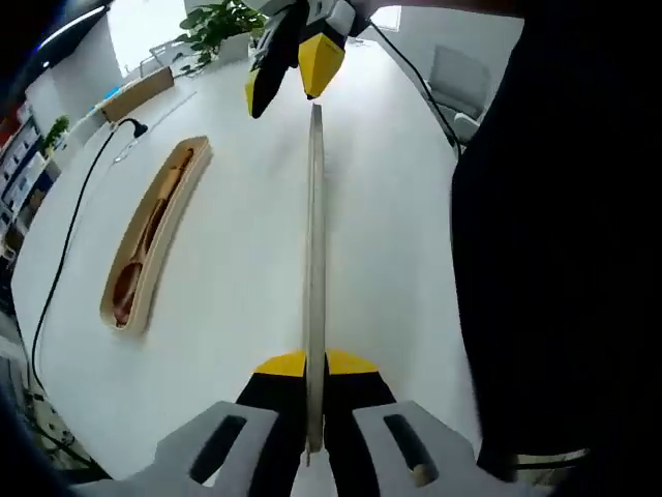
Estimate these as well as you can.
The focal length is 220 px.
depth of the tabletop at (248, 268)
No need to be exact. 16cm
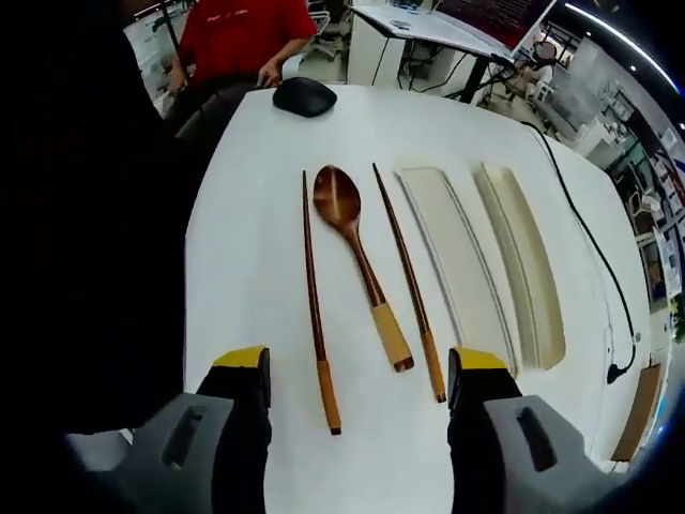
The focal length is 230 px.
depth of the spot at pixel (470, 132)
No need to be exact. 28cm
